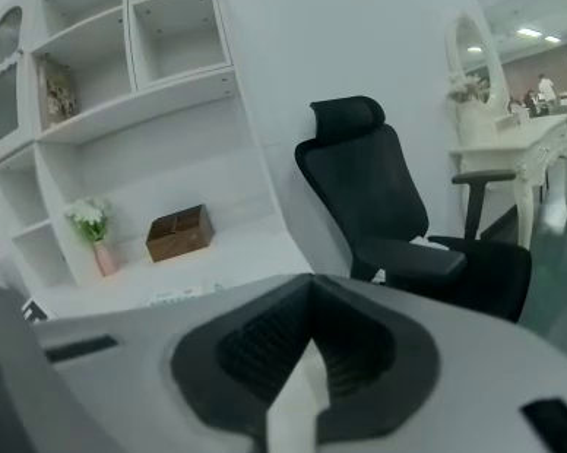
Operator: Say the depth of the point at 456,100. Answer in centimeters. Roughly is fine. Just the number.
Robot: 80
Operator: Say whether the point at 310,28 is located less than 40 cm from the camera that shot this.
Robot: no
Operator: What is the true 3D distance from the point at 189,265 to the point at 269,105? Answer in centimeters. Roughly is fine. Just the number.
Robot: 61
